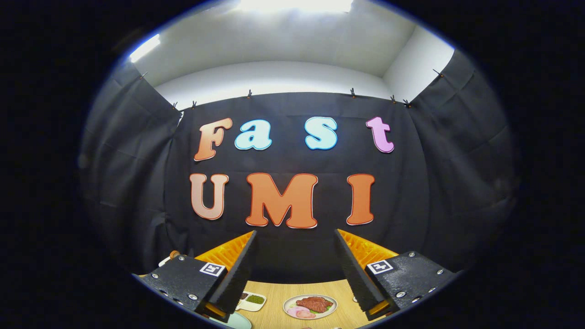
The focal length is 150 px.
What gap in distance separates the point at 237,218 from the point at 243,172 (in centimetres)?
28.9

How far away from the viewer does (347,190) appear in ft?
2.38

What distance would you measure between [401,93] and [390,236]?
1731 millimetres

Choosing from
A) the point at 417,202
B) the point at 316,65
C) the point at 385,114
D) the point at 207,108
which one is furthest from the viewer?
the point at 316,65

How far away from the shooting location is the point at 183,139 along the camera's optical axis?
0.93 meters

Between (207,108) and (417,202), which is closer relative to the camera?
(417,202)

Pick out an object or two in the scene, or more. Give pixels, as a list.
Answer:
- small brown knob (174, 254)
- wooden table (274, 304)

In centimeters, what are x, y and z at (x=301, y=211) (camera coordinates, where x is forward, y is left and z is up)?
(71.0, -2.6, -23.1)

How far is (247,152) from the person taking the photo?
837 millimetres

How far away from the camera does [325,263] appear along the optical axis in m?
0.63

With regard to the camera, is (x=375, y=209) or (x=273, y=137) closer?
(x=375, y=209)

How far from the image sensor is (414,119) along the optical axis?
0.75m

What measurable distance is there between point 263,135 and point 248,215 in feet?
1.75

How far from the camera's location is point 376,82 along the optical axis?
4.213 feet

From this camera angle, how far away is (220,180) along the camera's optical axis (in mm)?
797

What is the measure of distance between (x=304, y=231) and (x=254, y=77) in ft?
5.07

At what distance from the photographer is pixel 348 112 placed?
0.87 m

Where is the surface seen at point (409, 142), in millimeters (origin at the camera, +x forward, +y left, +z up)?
(737, -724, 205)
